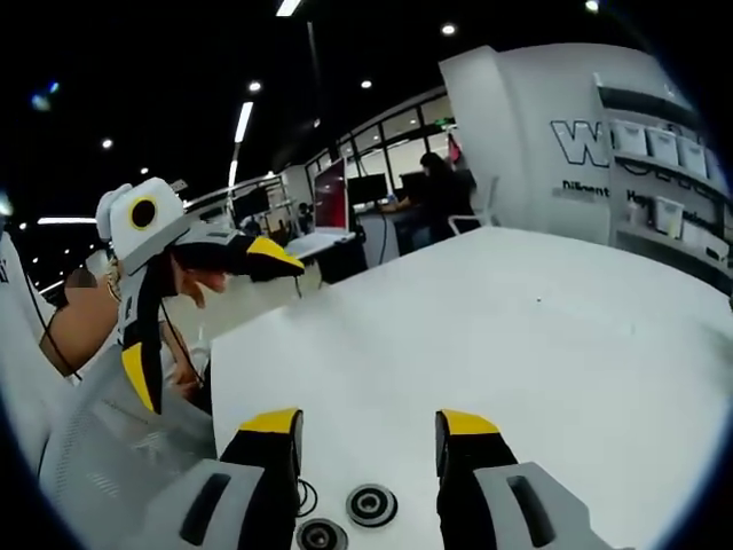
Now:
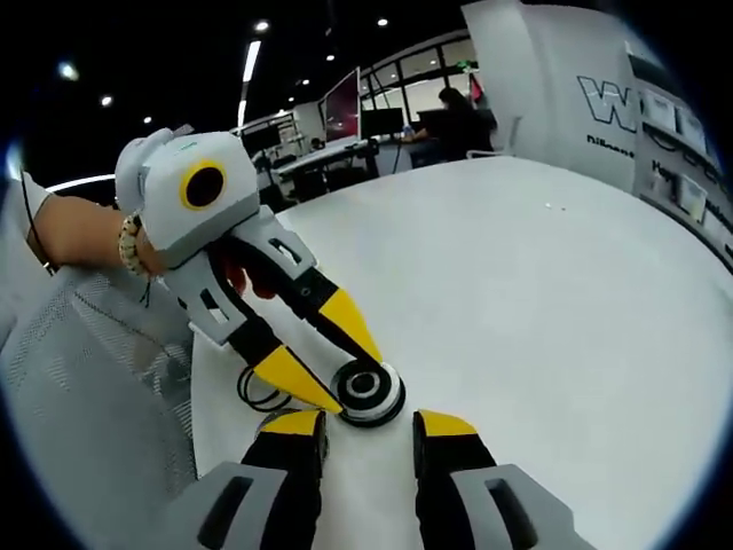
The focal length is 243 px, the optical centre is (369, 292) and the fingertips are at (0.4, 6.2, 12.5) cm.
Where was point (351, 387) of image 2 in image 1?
[360, 505]
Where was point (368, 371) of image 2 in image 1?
[371, 494]
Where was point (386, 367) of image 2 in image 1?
[383, 490]
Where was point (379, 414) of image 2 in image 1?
[381, 519]
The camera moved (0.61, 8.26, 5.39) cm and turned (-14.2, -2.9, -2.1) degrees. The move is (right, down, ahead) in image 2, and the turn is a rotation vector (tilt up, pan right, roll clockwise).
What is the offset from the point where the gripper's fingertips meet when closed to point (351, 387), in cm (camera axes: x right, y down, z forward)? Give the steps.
Same point in image 1: (360, 505)
Lens distortion: too large to triangulate
Depth by eye ≈ 13.2 cm
Right of the camera ≈ -1.1 cm
Down from the camera ≈ 5.5 cm
From the fingertips = (right, down, depth) - fingertips = (-1.1, 5.5, 13.2) - (0.4, 6.2, 12.5) = (-1.5, -0.7, 0.7) cm
If I closed now, would that point be between the fingertips? maybe
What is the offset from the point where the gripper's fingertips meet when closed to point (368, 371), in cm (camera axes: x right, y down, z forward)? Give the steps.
Same point in image 1: (371, 494)
Lens distortion: too large to triangulate
Depth by eye ≈ 13.8 cm
Right of the camera ≈ -0.1 cm
Down from the camera ≈ 4.7 cm
From the fingertips = (right, down, depth) - fingertips = (-0.1, 4.7, 13.8) - (0.4, 6.2, 12.5) = (-0.5, -1.5, 1.3) cm
If I closed now, would that point be between the fingertips? maybe
